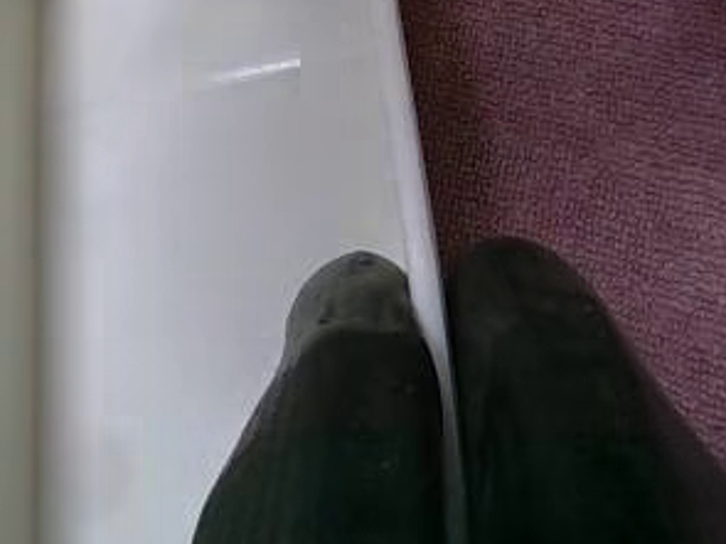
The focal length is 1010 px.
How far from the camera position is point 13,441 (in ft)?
0.427

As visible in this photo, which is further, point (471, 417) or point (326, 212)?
point (326, 212)

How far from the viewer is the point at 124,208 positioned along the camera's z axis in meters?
0.146

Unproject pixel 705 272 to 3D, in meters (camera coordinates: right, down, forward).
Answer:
(0.044, 0.000, 0.129)

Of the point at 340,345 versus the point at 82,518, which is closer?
the point at 340,345

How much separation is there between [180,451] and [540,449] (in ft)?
0.238

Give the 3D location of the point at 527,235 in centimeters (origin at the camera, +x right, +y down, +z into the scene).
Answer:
(2.2, -0.5, 13.7)

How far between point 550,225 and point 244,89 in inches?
1.95

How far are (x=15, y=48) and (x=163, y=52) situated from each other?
23 mm

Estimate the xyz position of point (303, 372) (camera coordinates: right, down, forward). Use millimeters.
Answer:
(-4, 7, 75)

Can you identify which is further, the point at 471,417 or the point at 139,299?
the point at 139,299

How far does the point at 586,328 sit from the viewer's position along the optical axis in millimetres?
78

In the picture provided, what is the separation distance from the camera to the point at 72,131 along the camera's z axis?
15.3 centimetres

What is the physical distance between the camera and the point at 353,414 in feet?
0.227

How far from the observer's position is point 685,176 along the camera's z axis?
133 mm

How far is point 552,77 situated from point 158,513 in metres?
0.080

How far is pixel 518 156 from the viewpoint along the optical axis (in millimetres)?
140

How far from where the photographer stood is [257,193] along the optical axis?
0.469ft

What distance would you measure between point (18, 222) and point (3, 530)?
44 mm

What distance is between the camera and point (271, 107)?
0.484 ft

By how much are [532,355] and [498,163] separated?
0.071m
